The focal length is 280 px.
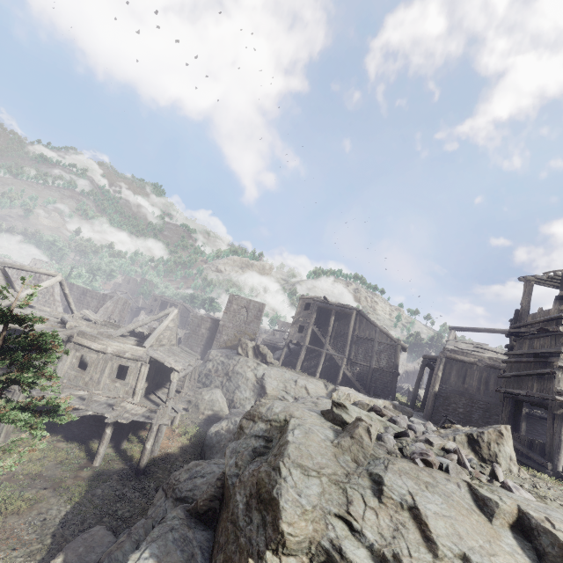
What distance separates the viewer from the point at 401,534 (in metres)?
5.09

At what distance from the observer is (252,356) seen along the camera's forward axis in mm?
29609

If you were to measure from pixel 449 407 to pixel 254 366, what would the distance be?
16.7 meters

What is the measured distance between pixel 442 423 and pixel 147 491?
15974 mm

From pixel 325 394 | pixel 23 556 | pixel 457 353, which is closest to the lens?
pixel 23 556

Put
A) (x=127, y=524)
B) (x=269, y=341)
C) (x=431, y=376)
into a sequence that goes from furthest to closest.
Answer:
1. (x=269, y=341)
2. (x=431, y=376)
3. (x=127, y=524)

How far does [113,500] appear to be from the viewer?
12180 mm

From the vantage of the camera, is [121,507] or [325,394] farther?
[325,394]

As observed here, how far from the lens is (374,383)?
30219mm

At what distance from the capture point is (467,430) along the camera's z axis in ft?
33.3

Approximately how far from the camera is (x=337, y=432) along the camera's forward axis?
7457 millimetres

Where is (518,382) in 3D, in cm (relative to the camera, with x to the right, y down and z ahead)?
(1122, 477, 1333)

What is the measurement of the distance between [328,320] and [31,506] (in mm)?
28504

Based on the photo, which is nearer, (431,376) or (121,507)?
(121,507)

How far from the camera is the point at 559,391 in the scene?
1088 cm

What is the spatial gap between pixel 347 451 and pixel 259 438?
268 centimetres

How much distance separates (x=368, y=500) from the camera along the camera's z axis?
5621 mm

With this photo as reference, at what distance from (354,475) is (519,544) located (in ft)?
10.3

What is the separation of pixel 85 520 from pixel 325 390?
20.7 meters

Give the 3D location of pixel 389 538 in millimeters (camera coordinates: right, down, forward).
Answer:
(1941, 4635, 5070)

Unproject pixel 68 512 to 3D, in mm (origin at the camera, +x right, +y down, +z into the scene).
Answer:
(-8306, 8991, 10961)

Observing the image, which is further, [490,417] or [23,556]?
[490,417]

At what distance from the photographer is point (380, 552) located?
4.92 metres
